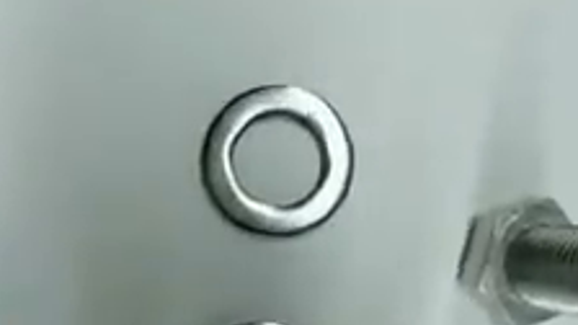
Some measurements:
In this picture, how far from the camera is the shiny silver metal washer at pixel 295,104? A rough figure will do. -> 13 cm.
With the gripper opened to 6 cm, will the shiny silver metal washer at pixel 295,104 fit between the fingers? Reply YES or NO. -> YES.
